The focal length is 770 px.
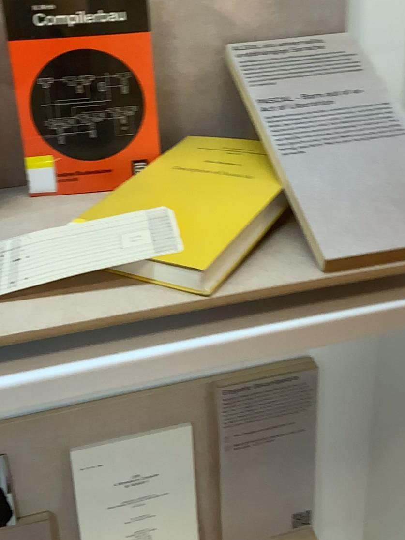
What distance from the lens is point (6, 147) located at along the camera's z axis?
2.65ft

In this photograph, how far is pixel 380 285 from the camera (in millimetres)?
689

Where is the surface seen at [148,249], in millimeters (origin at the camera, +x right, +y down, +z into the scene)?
(-45, -17, 635)

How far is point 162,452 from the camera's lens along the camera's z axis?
3.67 feet

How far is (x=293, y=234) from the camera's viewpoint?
0.68 m

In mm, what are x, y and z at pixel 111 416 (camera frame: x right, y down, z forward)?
(-125, 200, 1091)

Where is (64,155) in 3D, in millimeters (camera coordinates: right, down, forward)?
(-143, -119, 796)

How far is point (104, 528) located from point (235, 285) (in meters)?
0.65

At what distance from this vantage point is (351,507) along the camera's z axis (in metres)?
1.34

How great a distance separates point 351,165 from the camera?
71 cm

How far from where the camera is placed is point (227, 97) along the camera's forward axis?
0.86 metres

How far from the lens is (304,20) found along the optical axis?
0.84 m

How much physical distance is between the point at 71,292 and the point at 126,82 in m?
0.25

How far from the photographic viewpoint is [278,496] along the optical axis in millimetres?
1218

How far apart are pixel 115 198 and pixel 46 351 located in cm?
18
